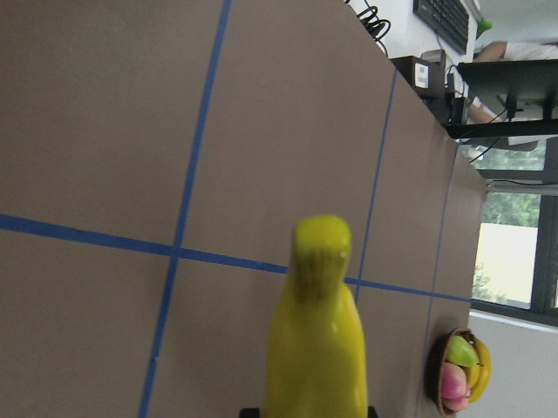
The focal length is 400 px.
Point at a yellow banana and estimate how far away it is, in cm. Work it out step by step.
Location: (316, 361)
Edges: (274, 316), (358, 316)
Size in pixels = 358 - 274 = 84 px
Physical size: about 3.1 cm
Depth = focal length * physical size / size in pixels = 400 * 3.1 / 84 = 14.8 cm
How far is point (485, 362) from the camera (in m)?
1.061
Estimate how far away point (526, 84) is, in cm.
93.4
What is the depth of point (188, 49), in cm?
38.4
